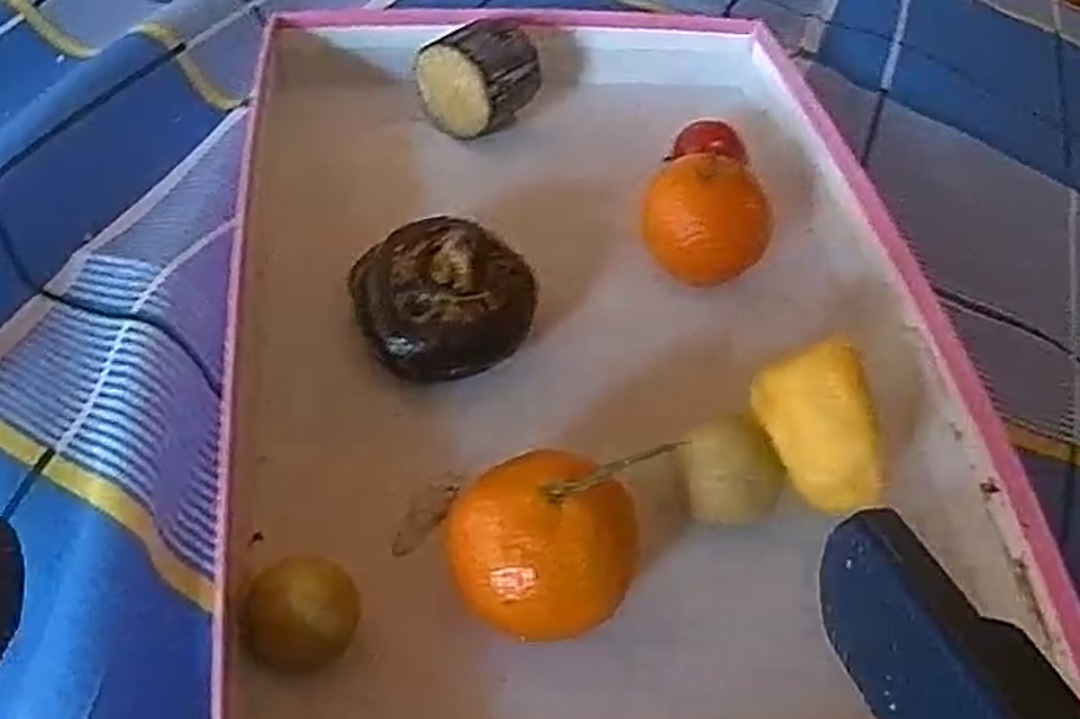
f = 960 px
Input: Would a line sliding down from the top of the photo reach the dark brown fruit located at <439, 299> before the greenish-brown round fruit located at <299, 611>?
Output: yes
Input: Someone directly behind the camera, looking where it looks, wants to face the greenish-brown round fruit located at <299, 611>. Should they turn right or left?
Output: left
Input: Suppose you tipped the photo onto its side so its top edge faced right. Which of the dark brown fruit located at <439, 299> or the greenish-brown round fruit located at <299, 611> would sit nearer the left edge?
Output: the greenish-brown round fruit
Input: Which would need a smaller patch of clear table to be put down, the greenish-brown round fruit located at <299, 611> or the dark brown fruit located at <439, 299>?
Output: the greenish-brown round fruit
